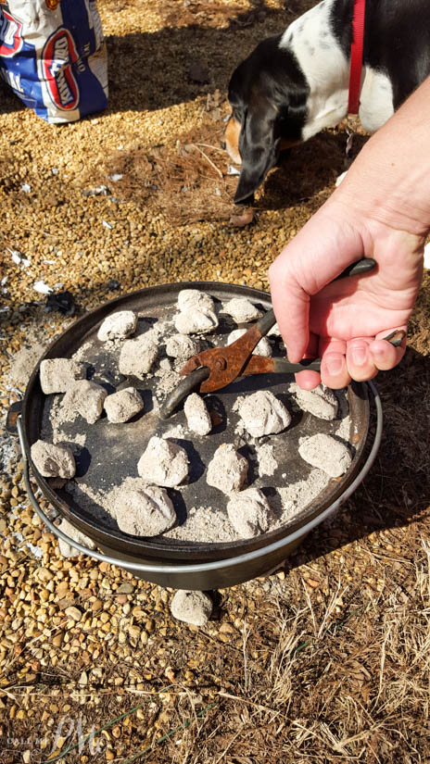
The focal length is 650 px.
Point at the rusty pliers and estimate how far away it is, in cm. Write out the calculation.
Pixel: (243, 357)
Edges: (161, 406), (374, 265)
Apparent size = √((374 - 161)² + (406 - 265)²) = 255 px
Physical size ≈ 20.5 cm
Depth = focal length × physical size / apparent size = 650 × 20.5 / 255 = 52.3 cm
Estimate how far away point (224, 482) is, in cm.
48.9
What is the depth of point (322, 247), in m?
0.519
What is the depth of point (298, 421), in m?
0.540
